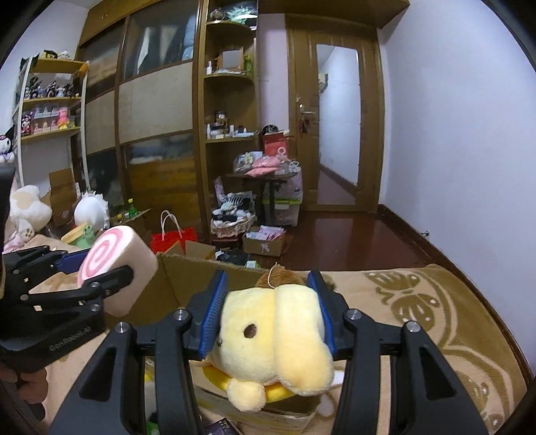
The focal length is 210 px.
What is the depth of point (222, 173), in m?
1.447
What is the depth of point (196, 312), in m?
0.078
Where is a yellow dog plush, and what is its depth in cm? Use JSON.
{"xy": [270, 339], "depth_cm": 7.6}
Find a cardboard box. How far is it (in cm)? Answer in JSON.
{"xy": [272, 248], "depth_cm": 120.9}
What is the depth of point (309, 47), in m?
1.333
